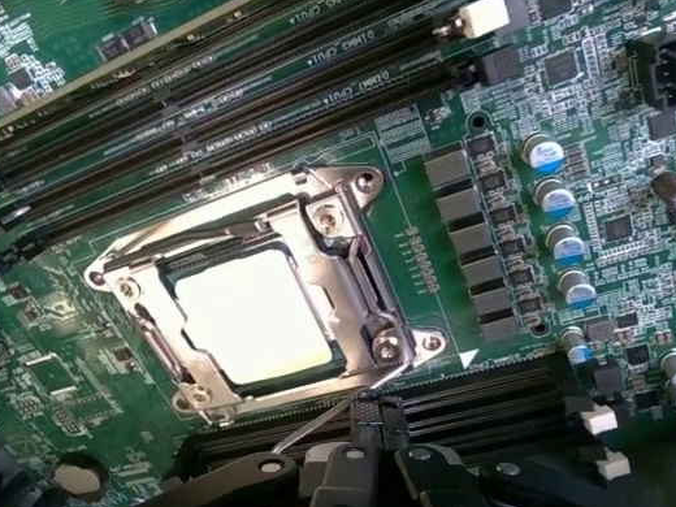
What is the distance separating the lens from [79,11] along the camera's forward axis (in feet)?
0.421

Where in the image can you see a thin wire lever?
[316, 421]

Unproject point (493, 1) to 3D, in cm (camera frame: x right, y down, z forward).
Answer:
(3.0, -4.9, 10.0)

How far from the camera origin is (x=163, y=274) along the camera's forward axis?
155 millimetres

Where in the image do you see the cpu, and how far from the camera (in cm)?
[254, 316], 15.5 cm

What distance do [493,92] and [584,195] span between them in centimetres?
3.7

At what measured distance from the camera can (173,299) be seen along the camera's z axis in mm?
157

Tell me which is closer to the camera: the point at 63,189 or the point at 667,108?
the point at 667,108

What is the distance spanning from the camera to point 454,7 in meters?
0.116

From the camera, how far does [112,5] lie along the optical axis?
127 mm

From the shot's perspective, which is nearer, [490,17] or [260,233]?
[490,17]

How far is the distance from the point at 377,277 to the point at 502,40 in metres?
0.068

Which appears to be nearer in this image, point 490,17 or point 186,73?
point 490,17

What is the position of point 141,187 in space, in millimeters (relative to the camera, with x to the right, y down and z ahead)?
(-56, -19, 146)

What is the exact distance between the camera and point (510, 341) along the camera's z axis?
0.157 meters

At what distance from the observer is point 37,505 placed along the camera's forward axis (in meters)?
0.215

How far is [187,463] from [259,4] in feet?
0.512

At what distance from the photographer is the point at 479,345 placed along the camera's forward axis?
0.522 ft

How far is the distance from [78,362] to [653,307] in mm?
191
